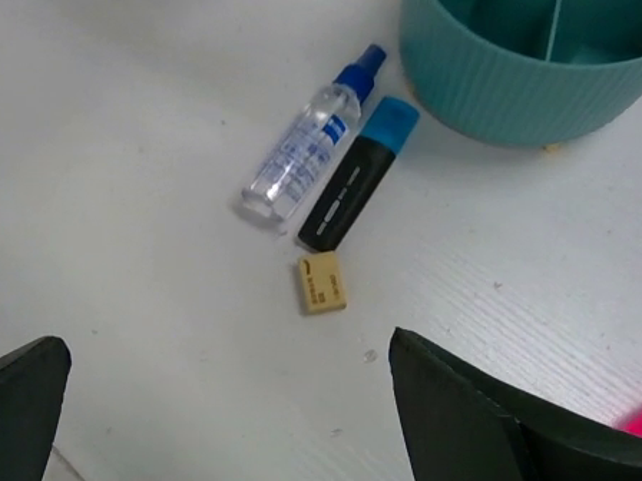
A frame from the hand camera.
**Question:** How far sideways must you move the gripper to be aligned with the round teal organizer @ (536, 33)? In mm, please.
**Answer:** right by 155 millimeters

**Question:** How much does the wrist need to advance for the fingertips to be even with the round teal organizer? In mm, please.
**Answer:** 199 millimeters

